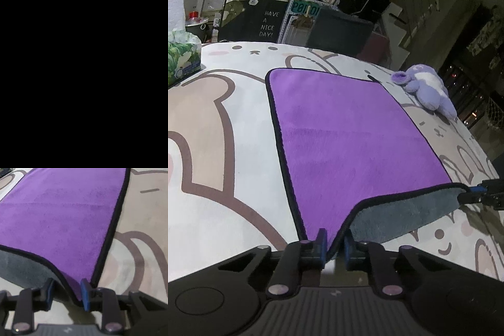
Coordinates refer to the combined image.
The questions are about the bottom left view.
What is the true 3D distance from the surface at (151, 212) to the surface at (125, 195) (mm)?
It comes to 57 millimetres.
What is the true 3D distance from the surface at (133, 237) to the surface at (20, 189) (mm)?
It comes to 295 millimetres.
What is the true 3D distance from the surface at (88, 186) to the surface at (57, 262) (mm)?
It comes to 157 millimetres.
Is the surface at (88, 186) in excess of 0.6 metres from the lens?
No.
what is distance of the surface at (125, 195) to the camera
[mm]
That's 238 millimetres.
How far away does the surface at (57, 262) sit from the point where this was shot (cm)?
The camera is 19.7 centimetres from the surface at (57, 262).
